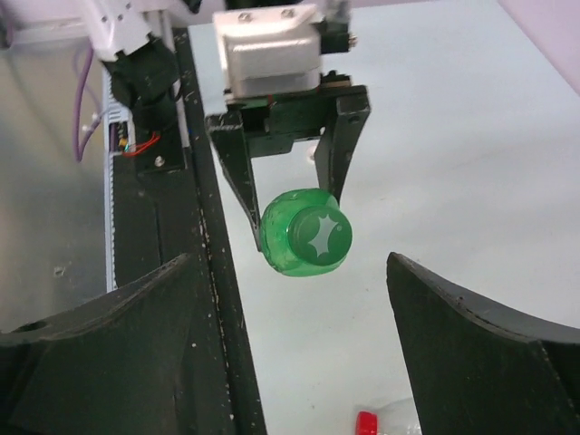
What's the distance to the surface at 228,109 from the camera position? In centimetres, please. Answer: 22.6 cm
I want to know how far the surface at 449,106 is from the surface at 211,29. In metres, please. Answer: 0.487 m
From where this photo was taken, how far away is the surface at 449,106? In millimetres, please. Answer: 636 mm
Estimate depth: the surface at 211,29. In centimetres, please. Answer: 70.7 cm
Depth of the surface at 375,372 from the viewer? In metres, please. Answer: 0.417 m
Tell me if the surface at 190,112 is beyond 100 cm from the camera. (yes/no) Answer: no
